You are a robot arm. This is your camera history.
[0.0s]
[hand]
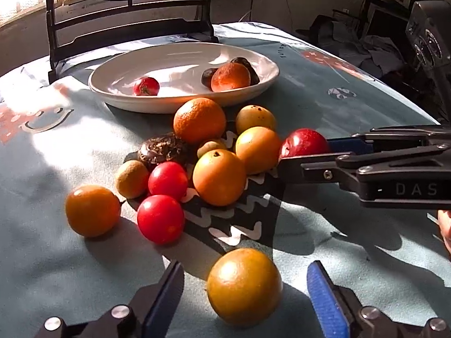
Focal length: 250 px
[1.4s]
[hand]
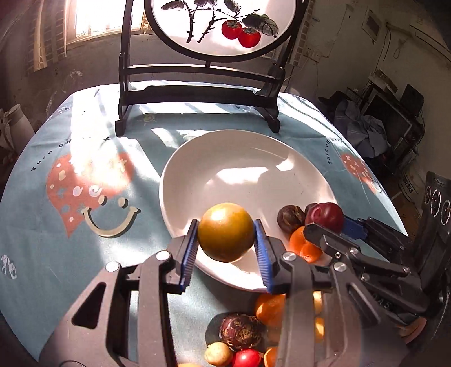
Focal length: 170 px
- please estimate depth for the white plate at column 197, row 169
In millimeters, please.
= 247
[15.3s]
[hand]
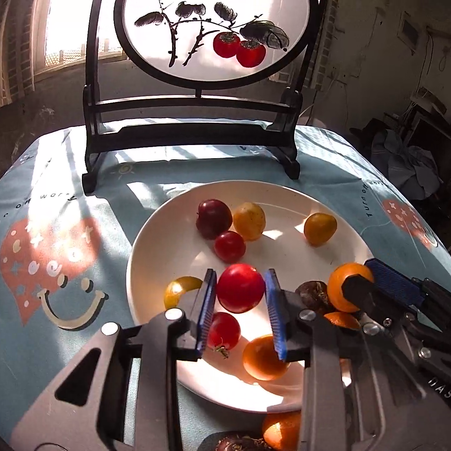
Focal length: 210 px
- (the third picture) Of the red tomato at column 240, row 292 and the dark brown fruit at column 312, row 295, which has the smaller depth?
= red tomato
